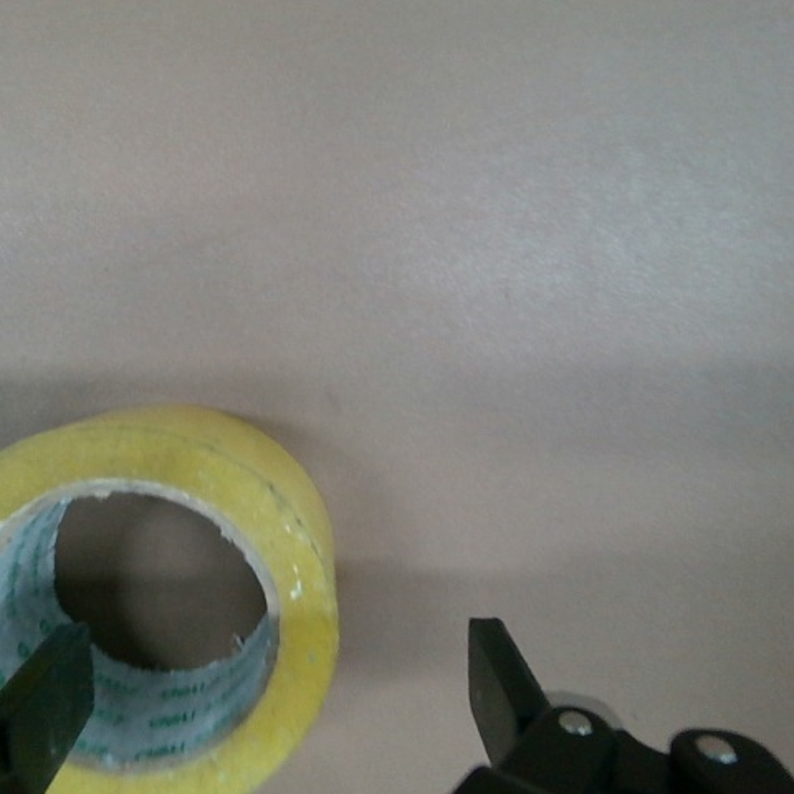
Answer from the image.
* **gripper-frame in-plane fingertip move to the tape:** 1.9 cm left, 2.5 cm down
